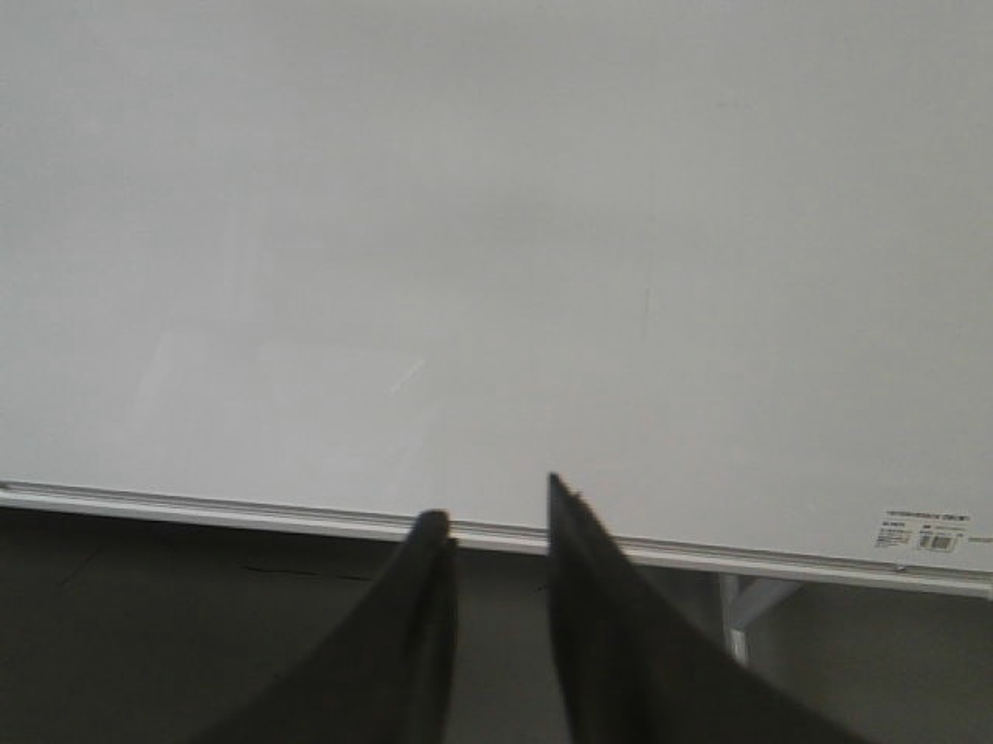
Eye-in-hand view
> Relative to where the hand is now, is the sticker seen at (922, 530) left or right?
Right
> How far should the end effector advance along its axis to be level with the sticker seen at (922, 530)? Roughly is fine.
0.25 metres
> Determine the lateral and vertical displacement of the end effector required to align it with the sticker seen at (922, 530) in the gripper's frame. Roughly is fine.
Right 0.23 metres, down 0.17 metres
